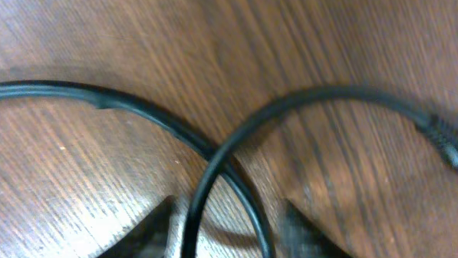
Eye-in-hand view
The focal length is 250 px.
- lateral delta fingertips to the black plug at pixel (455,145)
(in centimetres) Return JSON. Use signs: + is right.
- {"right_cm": 9.8}
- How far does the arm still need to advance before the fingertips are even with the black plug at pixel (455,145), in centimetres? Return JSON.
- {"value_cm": 2.2}
